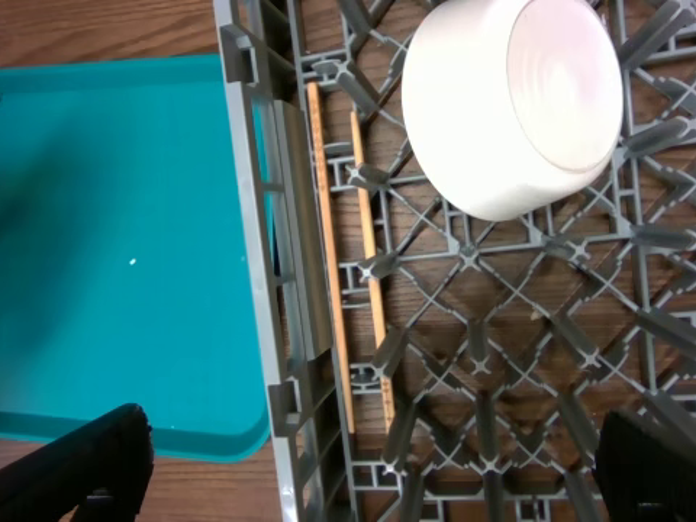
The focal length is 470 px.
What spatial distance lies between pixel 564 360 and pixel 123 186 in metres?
0.355

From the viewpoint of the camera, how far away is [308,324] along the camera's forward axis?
0.295 m

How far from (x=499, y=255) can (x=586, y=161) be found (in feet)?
0.351

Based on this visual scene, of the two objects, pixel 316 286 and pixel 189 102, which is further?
pixel 189 102

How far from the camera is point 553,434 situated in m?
0.312

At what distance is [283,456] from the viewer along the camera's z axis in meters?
0.256

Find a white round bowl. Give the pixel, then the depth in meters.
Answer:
(515, 100), 0.197 meters

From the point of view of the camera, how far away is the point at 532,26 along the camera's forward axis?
0.199 metres

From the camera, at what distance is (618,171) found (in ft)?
0.930

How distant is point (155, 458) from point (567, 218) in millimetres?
372

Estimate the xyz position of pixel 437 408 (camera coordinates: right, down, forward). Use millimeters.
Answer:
(64, 105, 332)

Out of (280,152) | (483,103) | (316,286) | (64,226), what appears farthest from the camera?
(64,226)

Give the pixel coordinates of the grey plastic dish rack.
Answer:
(567, 361)

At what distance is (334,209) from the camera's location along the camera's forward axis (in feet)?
1.107

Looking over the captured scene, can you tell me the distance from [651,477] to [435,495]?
0.921 feet

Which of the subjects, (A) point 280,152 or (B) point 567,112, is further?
(A) point 280,152

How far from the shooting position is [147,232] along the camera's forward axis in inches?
14.95

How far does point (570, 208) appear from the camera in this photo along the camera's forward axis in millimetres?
294

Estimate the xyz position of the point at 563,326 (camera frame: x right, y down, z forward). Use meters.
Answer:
(0.129, 0.040, 0.275)
